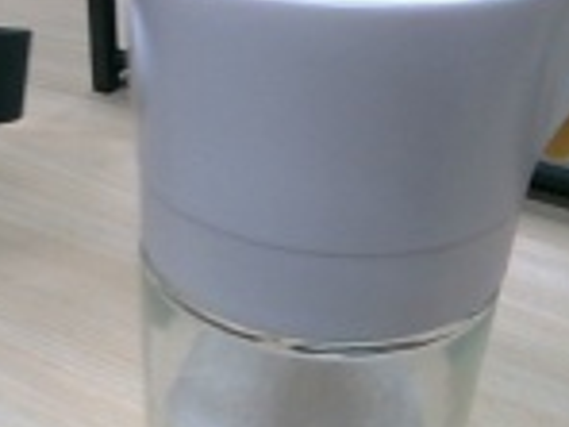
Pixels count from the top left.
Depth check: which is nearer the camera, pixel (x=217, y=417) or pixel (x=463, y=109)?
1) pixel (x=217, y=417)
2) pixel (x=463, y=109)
2
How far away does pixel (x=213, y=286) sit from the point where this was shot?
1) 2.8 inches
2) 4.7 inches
2
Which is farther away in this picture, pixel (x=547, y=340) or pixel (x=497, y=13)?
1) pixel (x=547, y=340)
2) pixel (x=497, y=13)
1
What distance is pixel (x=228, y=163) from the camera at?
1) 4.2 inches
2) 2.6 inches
1
